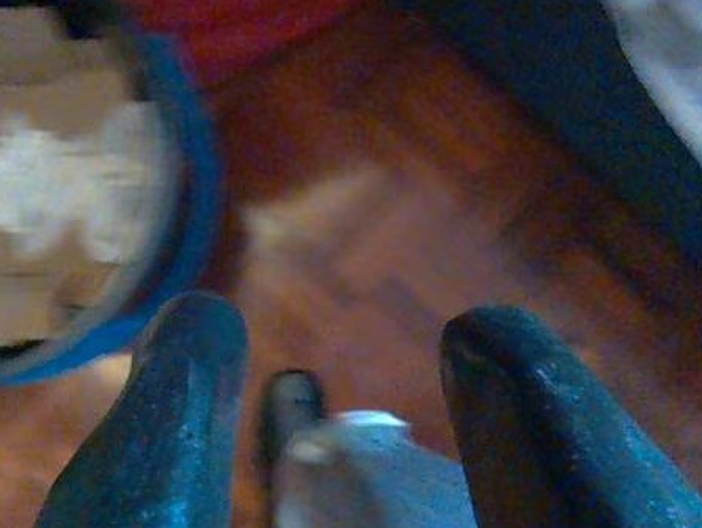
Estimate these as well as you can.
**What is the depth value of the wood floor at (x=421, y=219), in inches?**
26 in.

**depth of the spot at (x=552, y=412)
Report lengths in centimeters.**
7 cm.

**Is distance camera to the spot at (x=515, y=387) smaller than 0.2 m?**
Yes.

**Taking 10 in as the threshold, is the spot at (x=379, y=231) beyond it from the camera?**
Yes.

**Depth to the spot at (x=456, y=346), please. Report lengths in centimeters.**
10 cm.

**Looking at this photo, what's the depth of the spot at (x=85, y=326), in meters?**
0.40 m.

